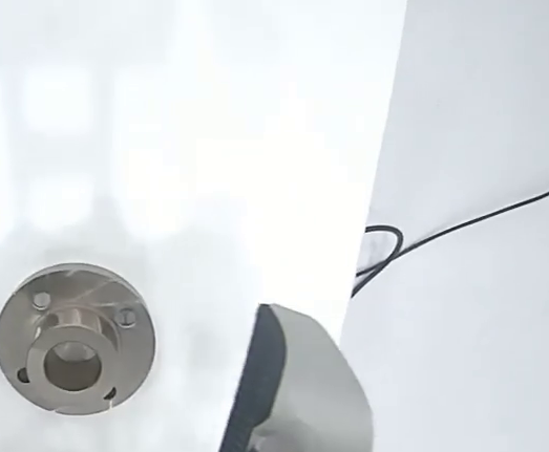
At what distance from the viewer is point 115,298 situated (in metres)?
0.17

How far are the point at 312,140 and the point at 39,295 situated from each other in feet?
0.34

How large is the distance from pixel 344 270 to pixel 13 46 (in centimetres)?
13.3

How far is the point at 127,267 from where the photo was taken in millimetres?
173

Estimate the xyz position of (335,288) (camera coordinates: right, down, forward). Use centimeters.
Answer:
(2.2, 2.4, 19.7)

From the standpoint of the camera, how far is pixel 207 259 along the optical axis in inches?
7.09

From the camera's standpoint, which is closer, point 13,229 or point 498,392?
point 13,229

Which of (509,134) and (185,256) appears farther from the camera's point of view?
(509,134)

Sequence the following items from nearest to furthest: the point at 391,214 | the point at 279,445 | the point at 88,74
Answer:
the point at 279,445 < the point at 88,74 < the point at 391,214

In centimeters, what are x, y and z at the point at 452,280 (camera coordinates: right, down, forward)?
(27.9, 9.6, 92.2)

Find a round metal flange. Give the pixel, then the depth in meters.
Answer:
(75, 356), 0.165 meters

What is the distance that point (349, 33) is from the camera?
176 millimetres

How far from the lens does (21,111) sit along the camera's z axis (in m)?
0.15

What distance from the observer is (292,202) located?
184 mm

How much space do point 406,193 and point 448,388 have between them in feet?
1.15

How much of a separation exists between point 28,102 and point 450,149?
802mm

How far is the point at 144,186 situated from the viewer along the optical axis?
0.17 meters

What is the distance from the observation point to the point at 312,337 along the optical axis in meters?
0.10
